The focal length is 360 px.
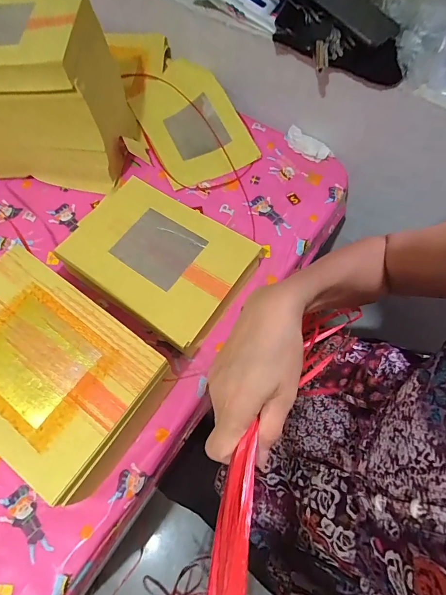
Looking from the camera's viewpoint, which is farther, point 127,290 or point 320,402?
point 320,402

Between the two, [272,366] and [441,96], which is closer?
[272,366]

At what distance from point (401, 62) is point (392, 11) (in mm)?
88

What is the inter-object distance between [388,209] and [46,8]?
56.8cm

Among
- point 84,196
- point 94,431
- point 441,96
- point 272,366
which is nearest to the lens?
point 272,366

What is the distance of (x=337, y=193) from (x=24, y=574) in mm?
626

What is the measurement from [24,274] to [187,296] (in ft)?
0.617

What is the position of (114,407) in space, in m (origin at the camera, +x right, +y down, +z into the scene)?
(-0.105, 0.105, 0.345)

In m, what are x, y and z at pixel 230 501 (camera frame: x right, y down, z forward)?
(0.004, 0.139, 0.249)

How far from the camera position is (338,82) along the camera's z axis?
0.500m

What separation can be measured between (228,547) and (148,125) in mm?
618

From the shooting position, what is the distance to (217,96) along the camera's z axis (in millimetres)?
609

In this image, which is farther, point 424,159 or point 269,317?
point 424,159

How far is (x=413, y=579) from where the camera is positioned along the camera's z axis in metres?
0.261

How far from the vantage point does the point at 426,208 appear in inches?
22.02

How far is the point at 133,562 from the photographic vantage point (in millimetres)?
1003

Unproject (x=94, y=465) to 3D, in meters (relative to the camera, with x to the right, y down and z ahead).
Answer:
(-0.122, 0.158, 0.338)

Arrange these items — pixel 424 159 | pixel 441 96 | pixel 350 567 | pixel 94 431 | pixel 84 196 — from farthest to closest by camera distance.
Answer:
pixel 84 196 → pixel 424 159 → pixel 441 96 → pixel 350 567 → pixel 94 431

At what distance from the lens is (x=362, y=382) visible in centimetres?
48.3

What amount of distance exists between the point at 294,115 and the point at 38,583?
696mm

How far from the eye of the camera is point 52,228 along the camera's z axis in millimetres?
550

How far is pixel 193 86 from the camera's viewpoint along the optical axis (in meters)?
0.616

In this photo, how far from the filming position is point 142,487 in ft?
1.359
